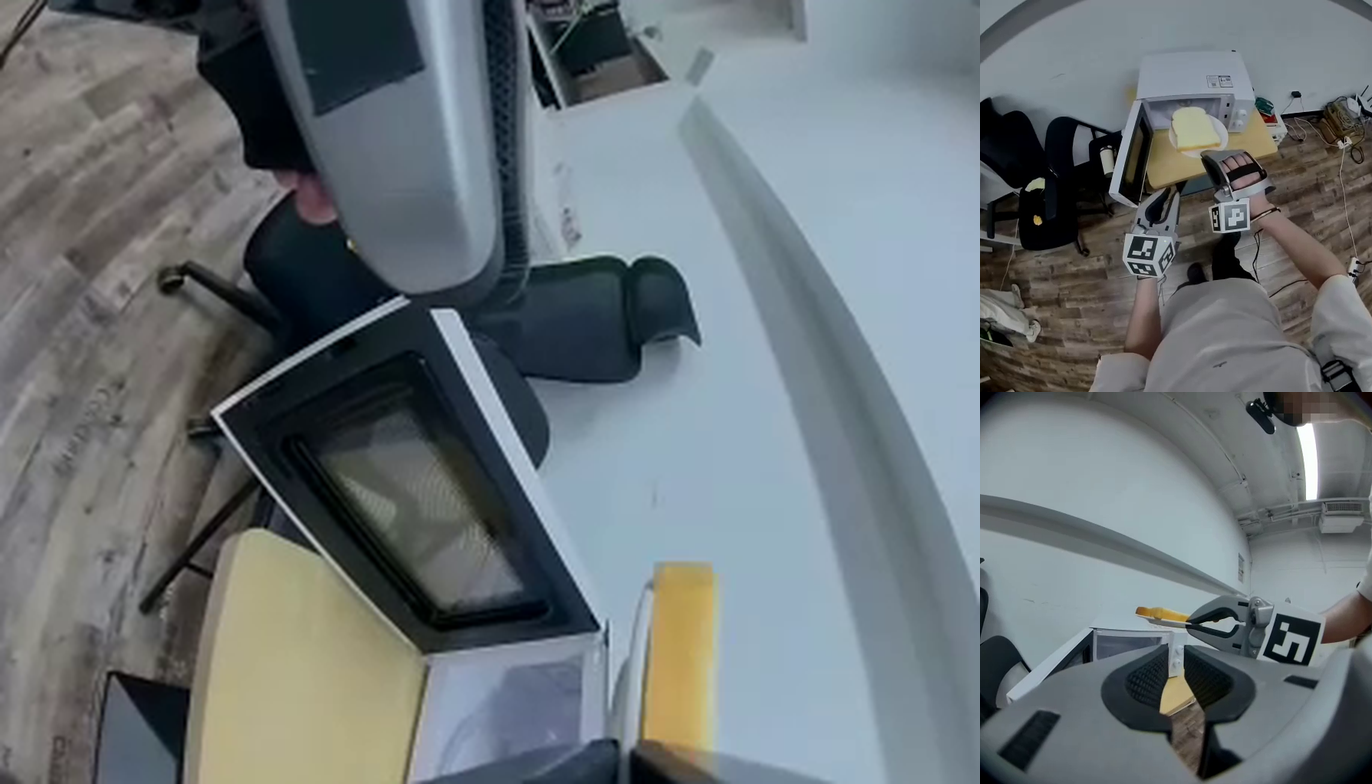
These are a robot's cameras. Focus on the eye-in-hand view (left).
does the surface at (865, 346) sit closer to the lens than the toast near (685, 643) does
no
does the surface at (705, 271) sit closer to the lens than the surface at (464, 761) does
no
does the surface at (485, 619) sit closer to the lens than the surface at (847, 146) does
yes
